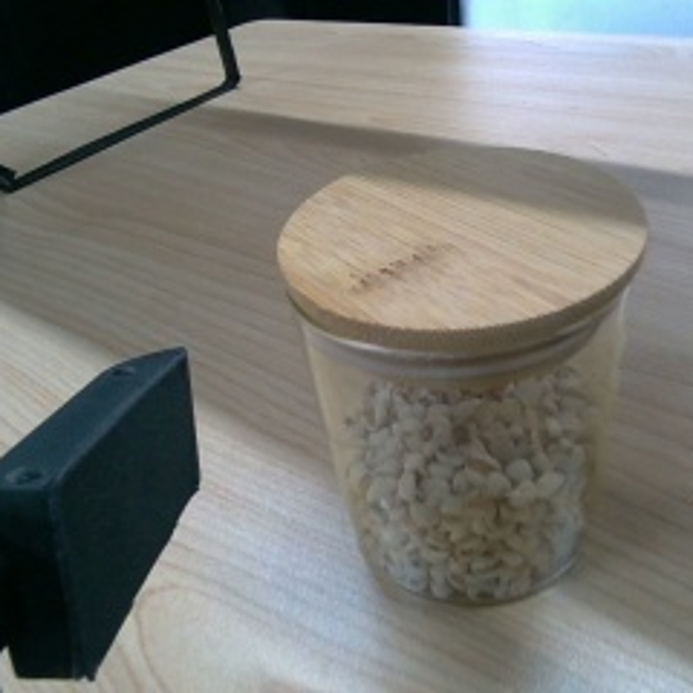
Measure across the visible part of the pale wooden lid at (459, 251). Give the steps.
Actual size ≈ 6.3 cm
Edge pixels: (278, 251), (642, 251)
Apparent size = 642 - 278 = 364 px
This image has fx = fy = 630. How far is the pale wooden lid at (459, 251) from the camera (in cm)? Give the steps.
Distance = focal length · actual size / apparent size = 630 · 6.3 / 364 = 10.9 cm
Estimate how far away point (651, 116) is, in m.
0.350
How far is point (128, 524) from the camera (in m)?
0.076
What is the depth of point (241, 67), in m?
0.532
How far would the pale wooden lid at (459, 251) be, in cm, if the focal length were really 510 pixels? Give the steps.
Distance = focal length · actual size / apparent size = 510 · 6.3 / 364 = 8.8 cm
